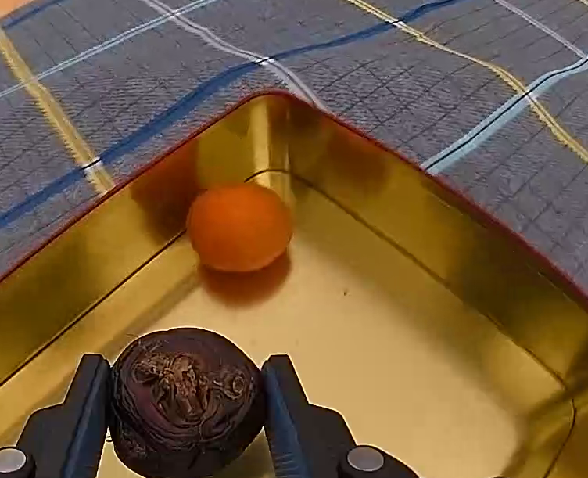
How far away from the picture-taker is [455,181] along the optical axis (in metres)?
0.219

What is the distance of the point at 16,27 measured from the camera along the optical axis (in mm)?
308

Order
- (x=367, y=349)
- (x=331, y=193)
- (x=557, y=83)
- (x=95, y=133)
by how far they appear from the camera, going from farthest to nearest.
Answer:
(x=557, y=83) → (x=95, y=133) → (x=331, y=193) → (x=367, y=349)

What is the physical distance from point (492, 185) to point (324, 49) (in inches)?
4.90

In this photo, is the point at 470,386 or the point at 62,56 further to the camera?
the point at 62,56

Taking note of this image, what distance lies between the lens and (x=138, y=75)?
0.844 feet

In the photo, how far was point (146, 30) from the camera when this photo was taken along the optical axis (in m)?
0.290

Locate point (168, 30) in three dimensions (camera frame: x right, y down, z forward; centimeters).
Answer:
(-7.8, -13.9, 29.0)

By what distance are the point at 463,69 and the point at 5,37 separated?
1.081 ft

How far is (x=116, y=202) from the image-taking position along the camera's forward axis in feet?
0.504

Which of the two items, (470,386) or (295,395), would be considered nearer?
(295,395)

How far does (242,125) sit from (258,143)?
0.044ft

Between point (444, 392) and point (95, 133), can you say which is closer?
point (444, 392)

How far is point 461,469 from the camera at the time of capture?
149mm

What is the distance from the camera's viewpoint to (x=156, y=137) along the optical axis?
0.230 meters

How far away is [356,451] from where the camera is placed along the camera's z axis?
7.8 cm

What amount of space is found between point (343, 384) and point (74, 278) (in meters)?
0.104

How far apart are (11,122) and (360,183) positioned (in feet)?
0.660

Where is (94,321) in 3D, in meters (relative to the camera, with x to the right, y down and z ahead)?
(-0.078, 0.033, 0.176)

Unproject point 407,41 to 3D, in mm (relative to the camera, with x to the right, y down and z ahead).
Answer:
(76, -122, 281)

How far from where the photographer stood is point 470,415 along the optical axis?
6.29 inches

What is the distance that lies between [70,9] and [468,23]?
298mm

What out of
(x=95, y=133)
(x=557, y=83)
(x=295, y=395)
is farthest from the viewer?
(x=557, y=83)
